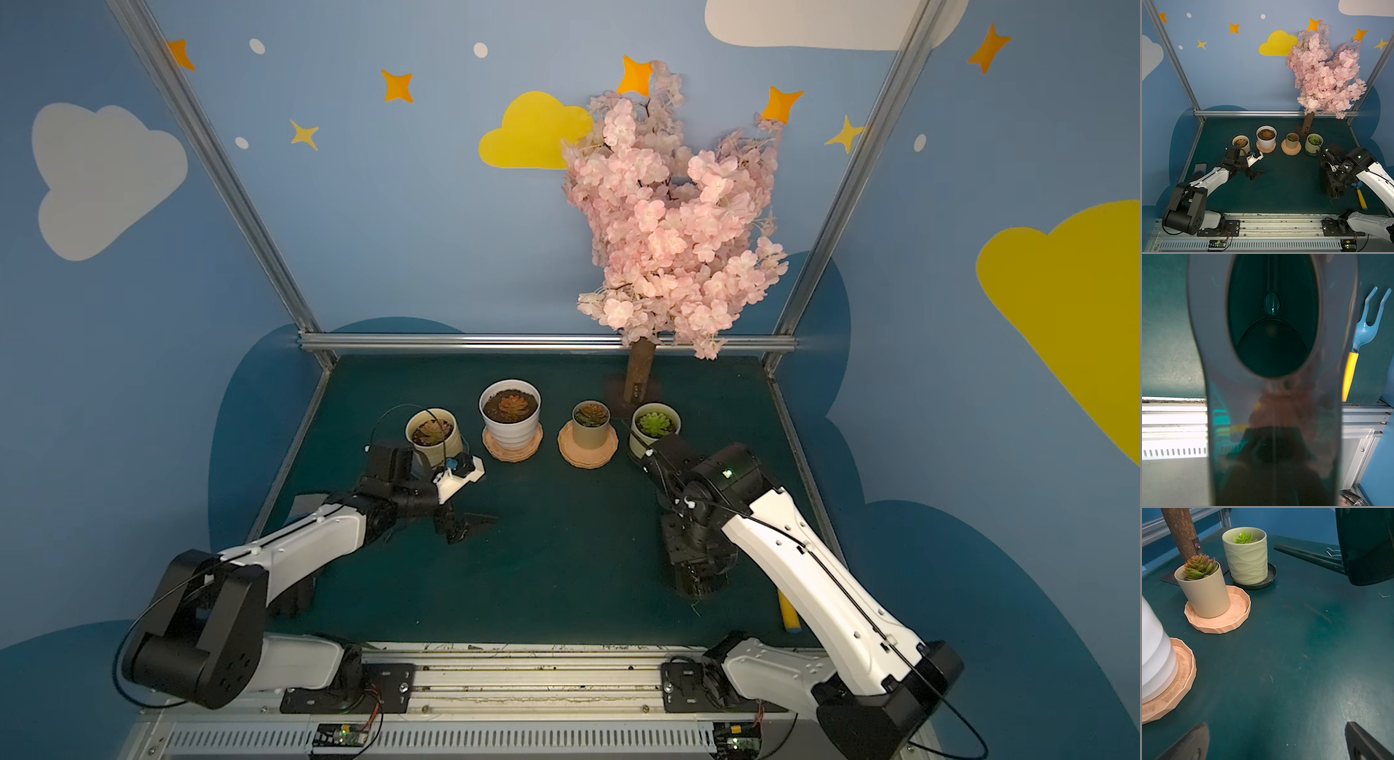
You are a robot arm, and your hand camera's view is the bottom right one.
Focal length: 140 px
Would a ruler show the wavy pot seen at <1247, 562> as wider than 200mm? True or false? false
